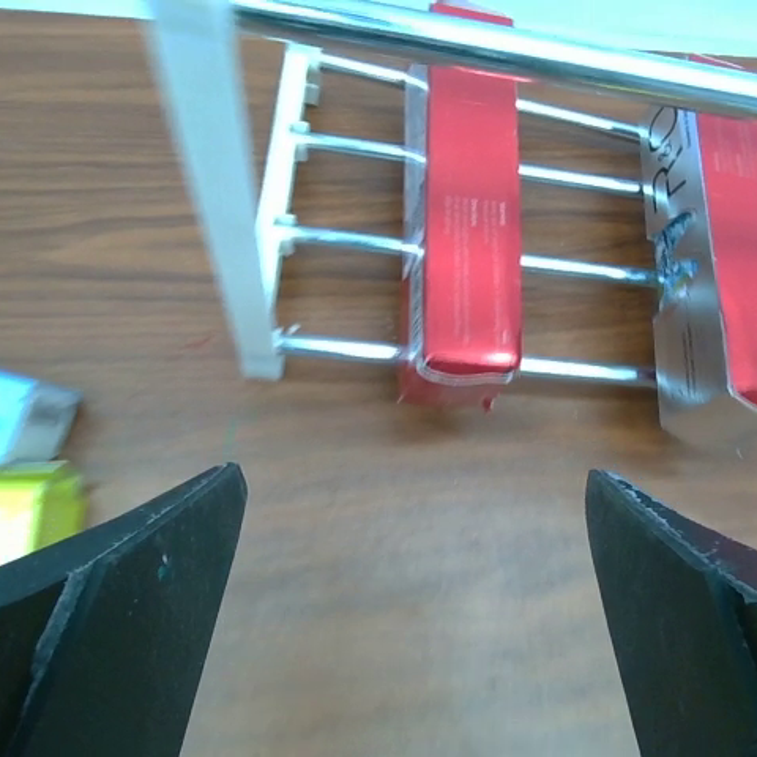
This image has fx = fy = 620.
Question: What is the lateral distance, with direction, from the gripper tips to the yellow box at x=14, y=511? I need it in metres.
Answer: 0.146 metres to the left

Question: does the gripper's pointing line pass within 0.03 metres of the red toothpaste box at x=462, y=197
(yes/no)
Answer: yes

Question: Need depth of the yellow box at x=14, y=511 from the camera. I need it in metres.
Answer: about 0.217 metres

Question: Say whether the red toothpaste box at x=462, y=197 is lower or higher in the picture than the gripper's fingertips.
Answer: higher

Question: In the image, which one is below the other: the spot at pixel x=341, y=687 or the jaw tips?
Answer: the spot at pixel x=341, y=687

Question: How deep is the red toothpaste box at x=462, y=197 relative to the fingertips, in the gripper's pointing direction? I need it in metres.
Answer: about 0.144 metres

